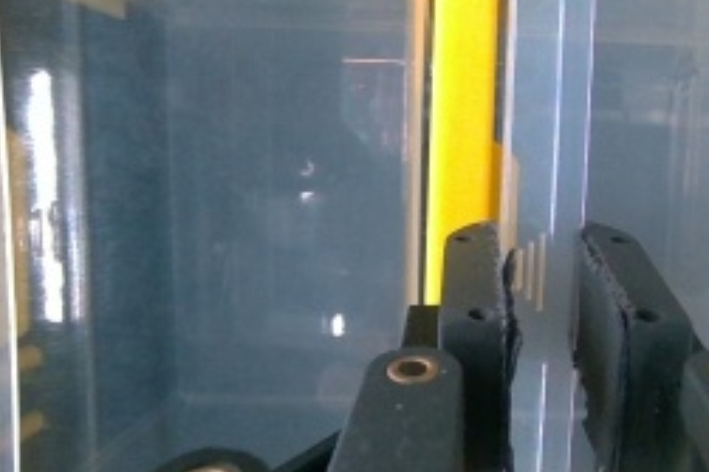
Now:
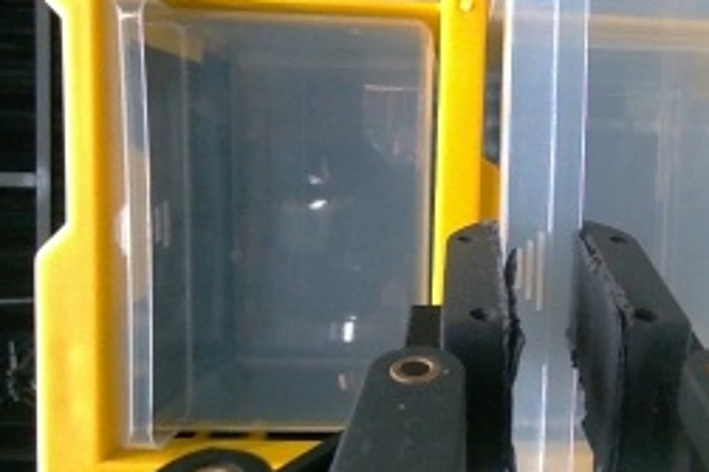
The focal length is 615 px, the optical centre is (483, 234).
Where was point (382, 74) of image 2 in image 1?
[359, 22]
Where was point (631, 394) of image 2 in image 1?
on the gripper
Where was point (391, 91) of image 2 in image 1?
[370, 45]
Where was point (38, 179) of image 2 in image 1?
hidden
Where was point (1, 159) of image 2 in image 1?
out of view
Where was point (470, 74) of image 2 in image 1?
[479, 22]
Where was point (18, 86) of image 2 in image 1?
out of view
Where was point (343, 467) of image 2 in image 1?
on the gripper
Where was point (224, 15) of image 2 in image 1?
out of view
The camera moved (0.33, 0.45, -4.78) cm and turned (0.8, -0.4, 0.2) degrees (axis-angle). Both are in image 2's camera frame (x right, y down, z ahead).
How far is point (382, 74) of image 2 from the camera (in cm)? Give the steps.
Same point in image 1: (359, 22)
Lens distortion: small
With the camera's turn undone = (359, 22) rotated by (-0.8, 0.4, -0.2) degrees = (363, 32)
Disparity in y = 32 - 74 = -42 px
Pixels from centre = 32 - 234 = -202 px
Depth = (focal length · move down - pixels from centre · move ahead) / disparity = (615 · 0.45 - (-202) · (-4.78)) / (-42) = (276.75 - 965.56) / (-42) = -688.81 / (-42) = 16.4 cm
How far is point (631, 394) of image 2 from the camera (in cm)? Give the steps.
Same point in image 1: it moves with the camera, so can't triangulate
Depth ≈ 7.7 cm
